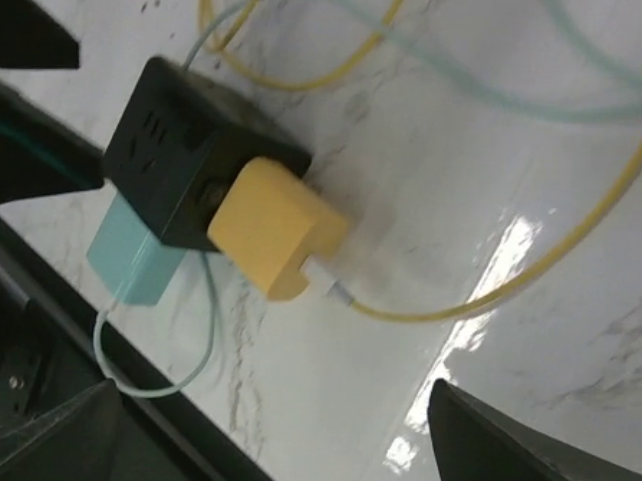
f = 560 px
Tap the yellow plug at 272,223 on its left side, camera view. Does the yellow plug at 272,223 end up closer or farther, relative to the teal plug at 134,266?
farther
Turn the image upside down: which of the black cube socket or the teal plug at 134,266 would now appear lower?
the black cube socket
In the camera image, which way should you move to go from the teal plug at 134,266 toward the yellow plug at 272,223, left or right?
right
